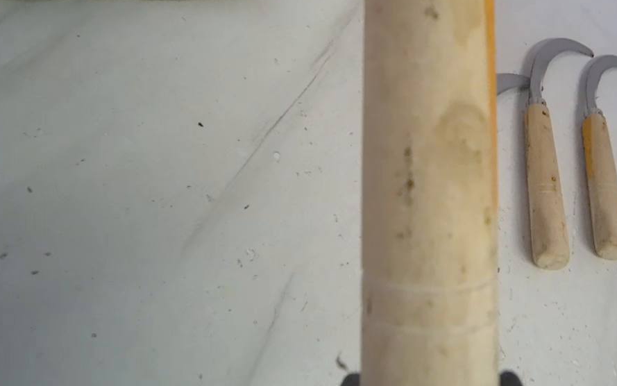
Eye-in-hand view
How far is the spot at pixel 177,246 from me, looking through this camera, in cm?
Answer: Approx. 24.0 centimeters
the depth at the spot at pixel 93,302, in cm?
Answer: Approx. 22.3 centimeters
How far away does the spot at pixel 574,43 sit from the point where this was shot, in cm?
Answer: Approx. 42.7 centimeters
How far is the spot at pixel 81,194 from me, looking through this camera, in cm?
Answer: Approx. 23.9 centimeters
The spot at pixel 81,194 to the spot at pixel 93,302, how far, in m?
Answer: Approx. 0.045 meters
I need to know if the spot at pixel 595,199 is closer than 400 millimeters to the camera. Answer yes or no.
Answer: Yes
